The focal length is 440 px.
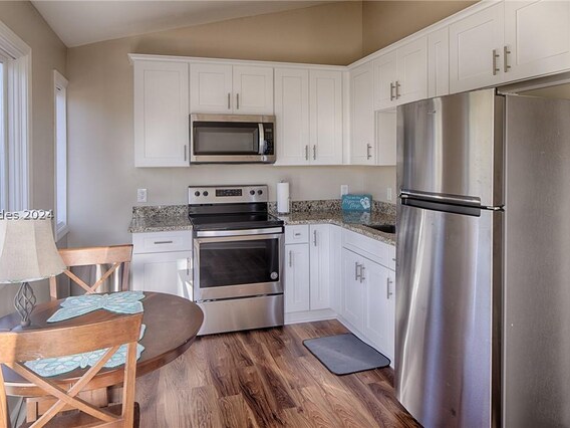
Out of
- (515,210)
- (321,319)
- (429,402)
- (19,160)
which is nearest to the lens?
(515,210)

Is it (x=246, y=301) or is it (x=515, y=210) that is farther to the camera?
(x=246, y=301)

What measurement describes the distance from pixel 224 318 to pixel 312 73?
90.0 inches

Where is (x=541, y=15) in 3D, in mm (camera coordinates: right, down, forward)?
(1209, -935, 2066)

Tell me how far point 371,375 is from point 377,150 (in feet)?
5.84

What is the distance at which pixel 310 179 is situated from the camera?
4.38 metres

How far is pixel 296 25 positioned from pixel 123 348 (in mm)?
3608

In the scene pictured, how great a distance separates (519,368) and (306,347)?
1714mm

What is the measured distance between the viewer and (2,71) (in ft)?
8.08

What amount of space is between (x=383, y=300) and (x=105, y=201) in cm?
251

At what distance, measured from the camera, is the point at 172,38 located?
154 inches

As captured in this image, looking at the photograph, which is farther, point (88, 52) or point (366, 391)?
point (88, 52)

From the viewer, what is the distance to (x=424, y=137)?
213 centimetres

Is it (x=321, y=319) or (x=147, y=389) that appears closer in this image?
(x=147, y=389)

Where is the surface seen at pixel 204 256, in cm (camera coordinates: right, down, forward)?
(-64, 34, 348)

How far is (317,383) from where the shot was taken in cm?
279

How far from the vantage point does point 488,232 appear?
180cm

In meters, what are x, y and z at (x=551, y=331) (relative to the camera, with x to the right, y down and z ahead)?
(1.16, 0.51, 1.91)

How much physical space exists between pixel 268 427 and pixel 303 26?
3.53 metres

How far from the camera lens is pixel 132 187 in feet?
12.9

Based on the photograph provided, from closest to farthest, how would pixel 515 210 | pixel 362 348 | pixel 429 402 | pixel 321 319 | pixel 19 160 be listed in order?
pixel 515 210, pixel 429 402, pixel 19 160, pixel 362 348, pixel 321 319

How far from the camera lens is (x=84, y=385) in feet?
4.26

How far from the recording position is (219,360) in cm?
313
